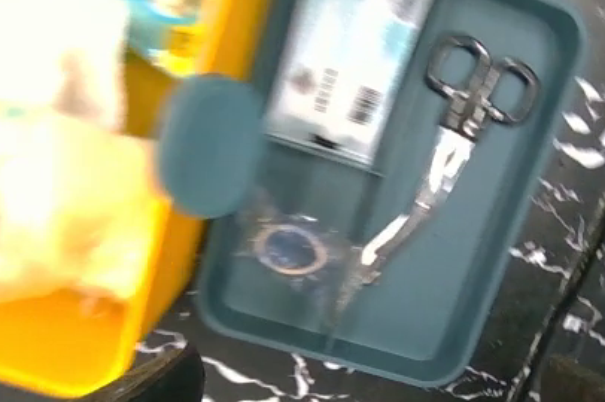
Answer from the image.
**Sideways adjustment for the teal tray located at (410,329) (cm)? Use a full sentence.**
Compared with the fingertips, the teal tray located at (410,329) sits off to the side by 2.2 cm right.

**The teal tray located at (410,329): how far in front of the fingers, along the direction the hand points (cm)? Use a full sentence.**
Moving straight along its axis, the tool tip reaches the level of the teal tray located at (410,329) after 12.9 cm.

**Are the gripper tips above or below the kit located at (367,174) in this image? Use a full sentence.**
In the image, the gripper tips are below the kit located at (367,174).

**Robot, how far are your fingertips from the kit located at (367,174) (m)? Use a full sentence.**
The kit located at (367,174) sits 0.195 m from the gripper's fingertips.

